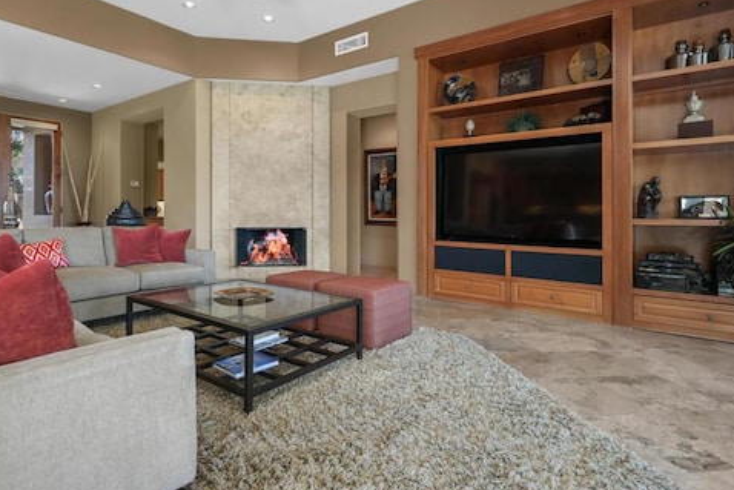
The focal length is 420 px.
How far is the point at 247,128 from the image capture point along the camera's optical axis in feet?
18.2

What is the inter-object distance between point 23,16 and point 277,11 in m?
2.47

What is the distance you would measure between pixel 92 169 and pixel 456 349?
23.0 ft

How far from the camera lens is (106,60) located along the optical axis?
4.51 metres

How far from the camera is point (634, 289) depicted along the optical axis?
3684mm

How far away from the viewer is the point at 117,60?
178 inches

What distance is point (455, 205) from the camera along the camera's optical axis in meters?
4.64

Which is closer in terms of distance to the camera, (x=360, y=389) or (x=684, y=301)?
(x=360, y=389)

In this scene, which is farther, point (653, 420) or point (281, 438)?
point (653, 420)

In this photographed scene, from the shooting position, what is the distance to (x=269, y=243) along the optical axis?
585 cm

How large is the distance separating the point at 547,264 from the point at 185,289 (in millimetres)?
3128

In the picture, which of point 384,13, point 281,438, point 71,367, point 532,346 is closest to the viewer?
point 71,367

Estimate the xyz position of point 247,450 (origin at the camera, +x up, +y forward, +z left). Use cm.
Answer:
(-79, 166, 47)

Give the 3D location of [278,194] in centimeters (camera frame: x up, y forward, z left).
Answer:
(71, 572, 124)

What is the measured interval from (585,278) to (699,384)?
138 centimetres

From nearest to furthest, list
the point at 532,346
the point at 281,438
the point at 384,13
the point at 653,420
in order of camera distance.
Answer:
the point at 281,438, the point at 653,420, the point at 532,346, the point at 384,13

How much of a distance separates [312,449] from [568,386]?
4.97 feet

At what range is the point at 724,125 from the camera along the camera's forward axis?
362 cm

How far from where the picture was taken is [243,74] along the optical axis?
5349 mm

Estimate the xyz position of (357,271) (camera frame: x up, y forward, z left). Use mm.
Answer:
(-368, 6351, 179)

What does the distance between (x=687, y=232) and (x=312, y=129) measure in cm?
424

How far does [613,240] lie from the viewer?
3.72 metres

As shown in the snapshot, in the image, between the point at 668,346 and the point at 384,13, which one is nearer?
the point at 668,346
